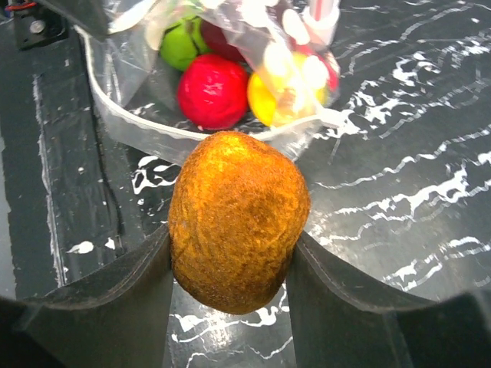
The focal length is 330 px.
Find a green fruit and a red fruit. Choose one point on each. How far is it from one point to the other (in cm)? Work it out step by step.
Green fruit: pixel (183, 45), depth: about 32.9 cm
Red fruit: pixel (213, 101), depth: about 31.2 cm
Gap across the image: about 6.8 cm
Depth gap = 32.9 - 31.2 = 1.7 cm
Total distance = sqrt(gap across the image^2 + depth gap^2) = sqrt(6.8^2 + 1.7^2) = 7.0 cm
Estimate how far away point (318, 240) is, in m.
0.328
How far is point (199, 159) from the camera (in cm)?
11.7
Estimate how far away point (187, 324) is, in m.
0.326
